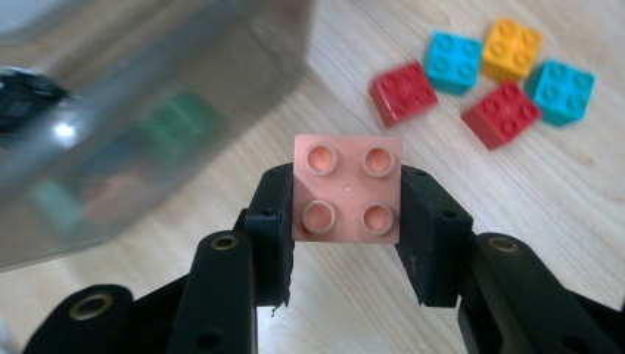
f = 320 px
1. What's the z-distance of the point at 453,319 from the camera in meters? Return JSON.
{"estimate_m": 0.195}
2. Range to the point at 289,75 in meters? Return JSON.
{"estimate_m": 0.220}
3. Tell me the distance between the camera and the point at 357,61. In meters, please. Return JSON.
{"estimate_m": 0.222}
